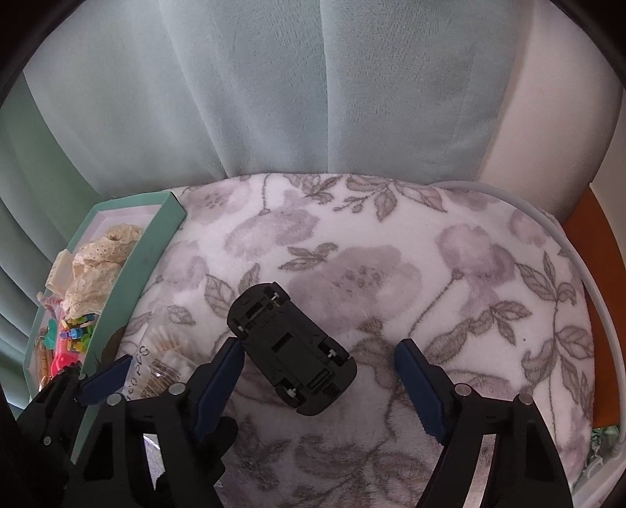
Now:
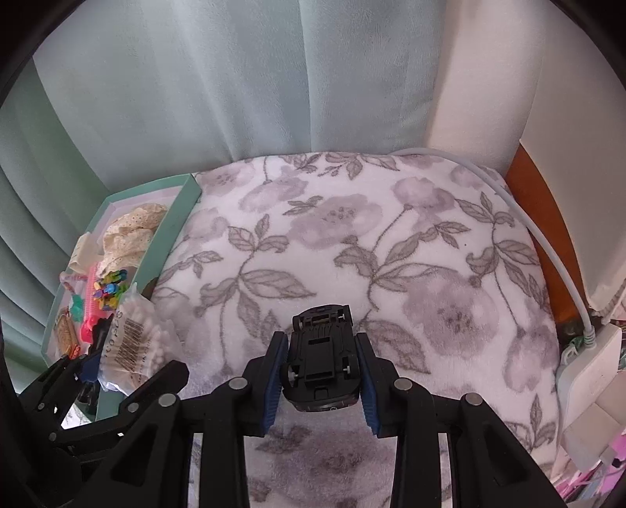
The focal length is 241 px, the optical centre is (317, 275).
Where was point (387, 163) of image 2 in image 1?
[431, 199]
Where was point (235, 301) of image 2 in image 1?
hidden
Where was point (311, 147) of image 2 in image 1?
[328, 166]
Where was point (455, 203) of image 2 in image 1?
[516, 269]
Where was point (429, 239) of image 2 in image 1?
[481, 331]
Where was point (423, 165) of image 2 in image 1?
[476, 206]
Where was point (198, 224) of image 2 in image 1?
[175, 261]
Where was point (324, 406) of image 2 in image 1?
moved
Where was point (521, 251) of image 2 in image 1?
[579, 340]
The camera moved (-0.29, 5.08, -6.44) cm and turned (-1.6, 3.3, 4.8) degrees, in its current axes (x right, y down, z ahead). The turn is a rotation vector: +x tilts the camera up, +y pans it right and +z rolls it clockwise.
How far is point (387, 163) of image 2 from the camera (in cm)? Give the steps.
Same point in image 1: (431, 199)
Lens distortion: too large to triangulate
Depth ≈ 23.2 cm
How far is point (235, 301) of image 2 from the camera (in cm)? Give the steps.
Same point in image 1: hidden, so can't triangulate
Depth ≈ 18.5 cm
